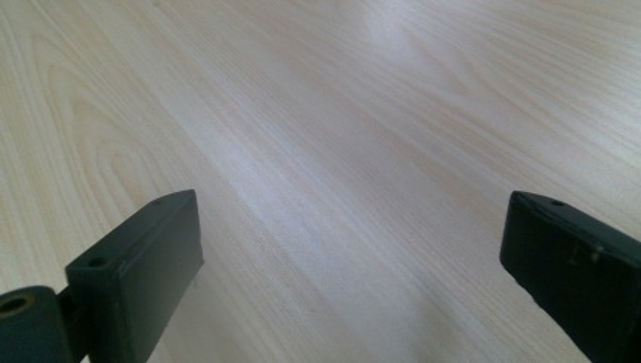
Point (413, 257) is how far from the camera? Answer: Point (413, 257) sits about 13.4 cm away.
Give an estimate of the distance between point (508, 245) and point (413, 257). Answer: Estimated: 4.7 cm.
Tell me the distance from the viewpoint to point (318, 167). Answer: 15.8 cm from the camera.
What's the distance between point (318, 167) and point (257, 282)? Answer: Best guess: 5.9 cm.
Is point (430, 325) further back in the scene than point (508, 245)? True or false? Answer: true
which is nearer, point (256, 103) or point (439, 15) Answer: Point (256, 103) is closer to the camera.
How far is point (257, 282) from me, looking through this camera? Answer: The camera is 13.1 cm from point (257, 282).
